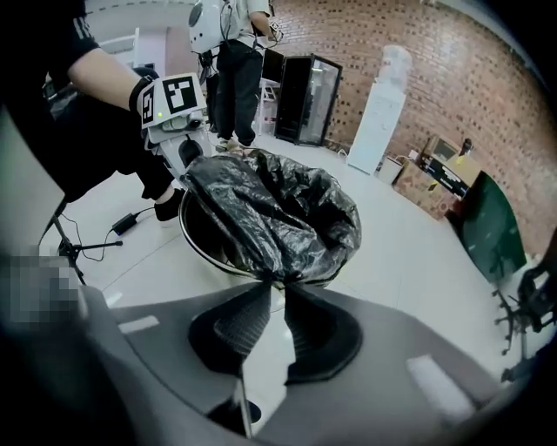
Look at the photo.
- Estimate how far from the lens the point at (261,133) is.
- The point at (261,133) sits about 1.67 m away.
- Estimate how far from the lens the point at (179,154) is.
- The point at (179,154) sits about 0.18 m away.
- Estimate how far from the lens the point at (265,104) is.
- The point at (265,104) sits about 1.45 m away.
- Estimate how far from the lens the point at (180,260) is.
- The point at (180,260) sits about 0.38 m away.
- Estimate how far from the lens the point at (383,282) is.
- The point at (383,282) sits about 0.40 m away.
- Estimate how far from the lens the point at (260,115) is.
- The point at (260,115) sits about 1.50 m away.
